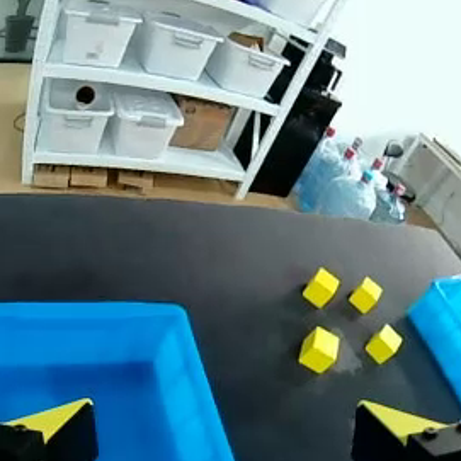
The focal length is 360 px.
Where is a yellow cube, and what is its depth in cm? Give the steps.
Pixel: (318, 352)
Edge pixels: (310, 368), (328, 332)
Size in the image = √((328 - 310)² + (368 - 332)²) = 40 px
Actual size ≈ 4.2 cm
Distance from the camera = focal length · actual size / size in the image = 360 · 4.2 / 40 = 37.8 cm
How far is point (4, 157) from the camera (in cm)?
142.8
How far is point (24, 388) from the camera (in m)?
0.233
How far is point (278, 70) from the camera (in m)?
1.384
